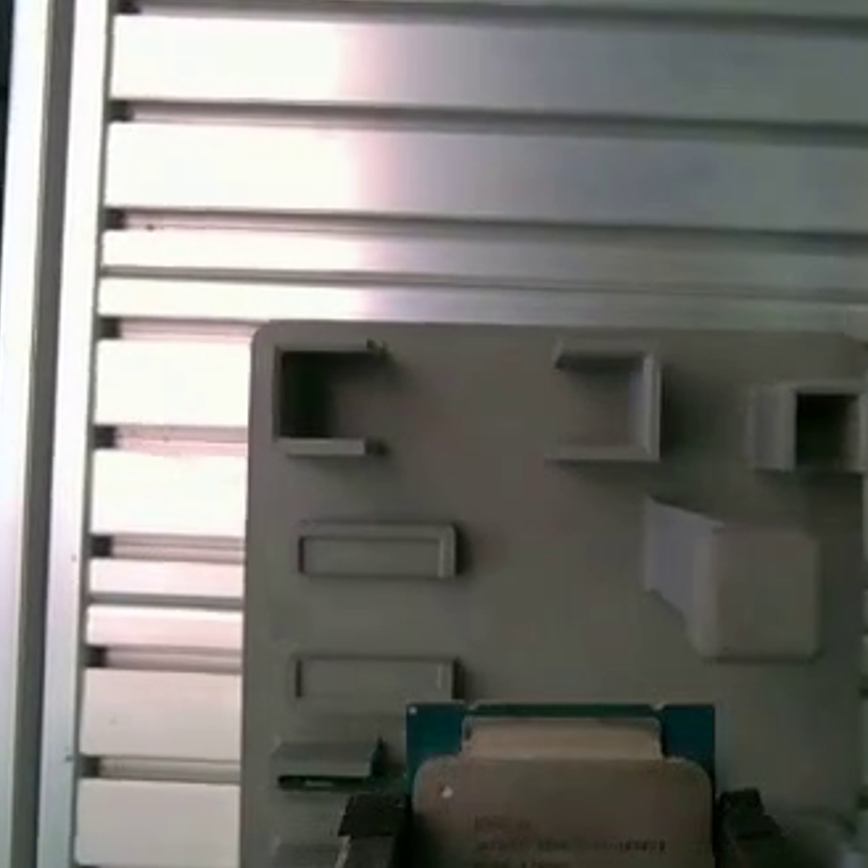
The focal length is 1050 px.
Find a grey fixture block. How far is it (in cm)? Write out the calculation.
Location: (740, 584)
Opposite edges: (732, 523), (732, 660)
Apparent span = 660 - 523 = 137 px
Real span ≈ 3.0 cm
Distance from the camera = focal length * real span / apparent span = 1050 * 3.0 / 137 = 23.0 cm
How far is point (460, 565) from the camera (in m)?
0.370
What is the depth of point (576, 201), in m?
0.379
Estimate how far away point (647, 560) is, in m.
0.368
